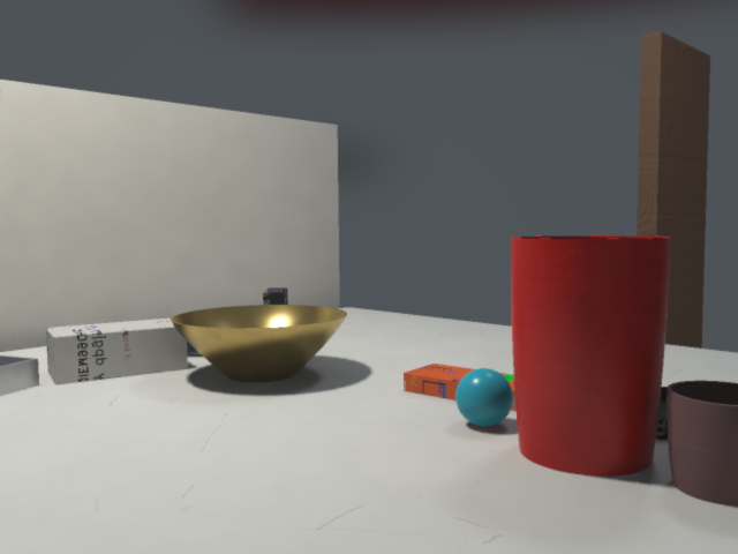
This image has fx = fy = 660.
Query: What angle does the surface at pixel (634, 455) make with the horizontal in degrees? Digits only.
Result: 85
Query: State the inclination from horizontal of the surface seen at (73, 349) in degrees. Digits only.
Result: 90
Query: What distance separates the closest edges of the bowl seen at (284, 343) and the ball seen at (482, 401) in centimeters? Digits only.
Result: 13.8
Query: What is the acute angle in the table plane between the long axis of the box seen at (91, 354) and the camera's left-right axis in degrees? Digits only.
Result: 31
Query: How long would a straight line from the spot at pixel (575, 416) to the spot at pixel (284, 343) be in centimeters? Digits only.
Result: 25.1
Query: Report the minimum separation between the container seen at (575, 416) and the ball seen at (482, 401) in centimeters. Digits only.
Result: 1.5
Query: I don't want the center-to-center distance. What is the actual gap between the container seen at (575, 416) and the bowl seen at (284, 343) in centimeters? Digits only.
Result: 18.3
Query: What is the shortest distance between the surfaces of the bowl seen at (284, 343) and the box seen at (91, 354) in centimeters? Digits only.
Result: 0.7
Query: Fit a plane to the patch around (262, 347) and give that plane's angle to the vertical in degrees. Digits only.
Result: 40
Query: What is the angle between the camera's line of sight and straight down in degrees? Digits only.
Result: 86
